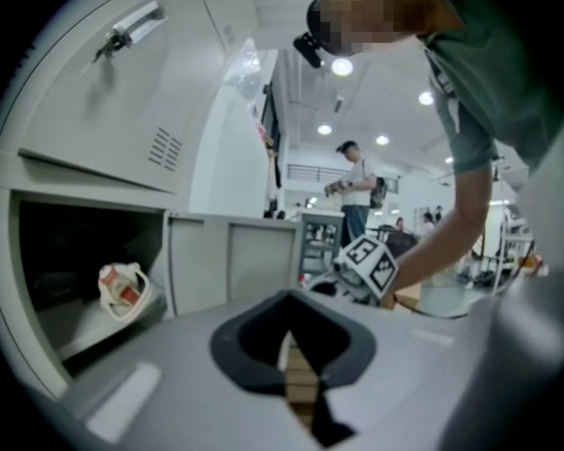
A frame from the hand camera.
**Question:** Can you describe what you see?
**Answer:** My gripper is in front of a grey metal cabinet with an open compartment holding a white and red item, while a person in a green top leans in on the right and others are in the bright room behind.

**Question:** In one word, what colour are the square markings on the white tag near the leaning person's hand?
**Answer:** Black

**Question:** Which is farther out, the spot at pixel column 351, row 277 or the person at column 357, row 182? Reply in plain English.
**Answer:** The person at column 357, row 182 lies farther out.

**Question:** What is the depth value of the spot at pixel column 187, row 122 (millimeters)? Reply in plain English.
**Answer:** 209 mm from the camera.

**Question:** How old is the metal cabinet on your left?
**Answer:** I can't tell the cabinet's age from this photo.

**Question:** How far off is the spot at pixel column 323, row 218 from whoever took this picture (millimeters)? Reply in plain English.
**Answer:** Somewhere near 1220 mm.

